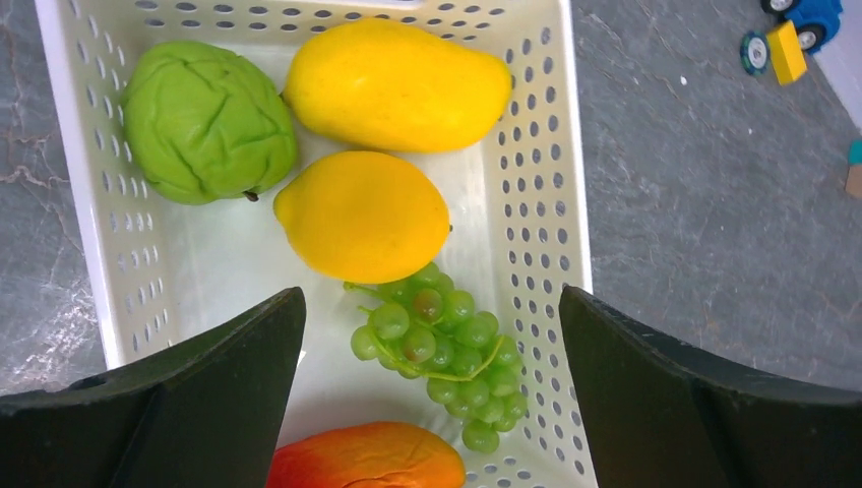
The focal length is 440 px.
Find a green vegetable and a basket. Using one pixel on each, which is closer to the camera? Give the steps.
Green vegetable: pixel (207, 121), depth ≈ 16.8 cm
Basket: pixel (574, 203), depth ≈ 22.4 cm
Depths: 16.8 < 22.4
Closer to the camera: green vegetable
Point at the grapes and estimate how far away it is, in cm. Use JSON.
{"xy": [442, 347], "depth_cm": 24.3}
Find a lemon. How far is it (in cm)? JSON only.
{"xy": [361, 216], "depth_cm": 20.2}
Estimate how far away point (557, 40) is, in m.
0.217
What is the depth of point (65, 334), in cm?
20.6
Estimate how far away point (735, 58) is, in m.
0.392
